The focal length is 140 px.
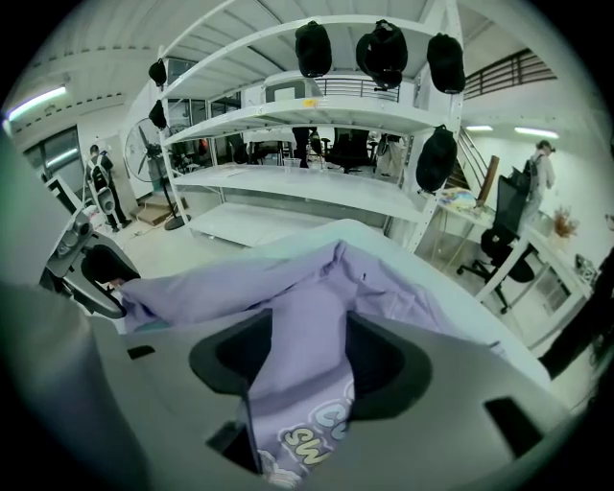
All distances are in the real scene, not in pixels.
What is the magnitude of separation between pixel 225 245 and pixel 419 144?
5.853ft

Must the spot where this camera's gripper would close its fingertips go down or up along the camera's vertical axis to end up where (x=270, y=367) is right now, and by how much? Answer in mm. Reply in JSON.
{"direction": "down", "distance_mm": 66}

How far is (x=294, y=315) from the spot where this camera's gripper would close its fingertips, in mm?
66

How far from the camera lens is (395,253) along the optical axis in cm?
26.2

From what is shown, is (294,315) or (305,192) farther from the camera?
(305,192)

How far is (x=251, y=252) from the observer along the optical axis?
0.816ft

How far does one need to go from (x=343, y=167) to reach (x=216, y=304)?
1839 millimetres

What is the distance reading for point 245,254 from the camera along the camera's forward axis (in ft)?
0.797

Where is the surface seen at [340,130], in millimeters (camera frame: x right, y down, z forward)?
(403, -1473, 1605)

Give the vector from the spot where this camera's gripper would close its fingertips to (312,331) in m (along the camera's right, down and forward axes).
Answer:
(0.010, 0.047, 0.042)

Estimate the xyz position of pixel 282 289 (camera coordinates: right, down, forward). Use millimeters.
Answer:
(-35, 60, 182)

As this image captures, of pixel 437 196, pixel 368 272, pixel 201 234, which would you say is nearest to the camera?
pixel 368 272

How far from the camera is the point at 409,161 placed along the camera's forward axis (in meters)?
0.865

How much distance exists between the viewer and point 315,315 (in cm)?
16.5

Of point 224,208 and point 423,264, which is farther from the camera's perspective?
point 224,208

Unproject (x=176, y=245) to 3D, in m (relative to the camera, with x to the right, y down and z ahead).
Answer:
(-1.451, 0.024, 1.248)

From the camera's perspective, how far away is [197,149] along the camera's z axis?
3383 millimetres

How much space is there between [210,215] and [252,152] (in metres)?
1.057

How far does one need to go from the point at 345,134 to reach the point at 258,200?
4.609ft

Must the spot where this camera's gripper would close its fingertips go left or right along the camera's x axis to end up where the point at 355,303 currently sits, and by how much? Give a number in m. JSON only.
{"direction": "right", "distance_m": 0.068}

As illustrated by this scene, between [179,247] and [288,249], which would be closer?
[288,249]

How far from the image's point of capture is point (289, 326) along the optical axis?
0.151 meters

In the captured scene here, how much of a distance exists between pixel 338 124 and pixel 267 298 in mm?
1228

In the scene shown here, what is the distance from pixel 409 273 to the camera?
221mm

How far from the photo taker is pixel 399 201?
674 mm

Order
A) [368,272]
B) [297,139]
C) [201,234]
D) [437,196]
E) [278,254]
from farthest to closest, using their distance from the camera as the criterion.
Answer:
1. [297,139]
2. [201,234]
3. [437,196]
4. [278,254]
5. [368,272]

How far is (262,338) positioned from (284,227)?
119.2 centimetres
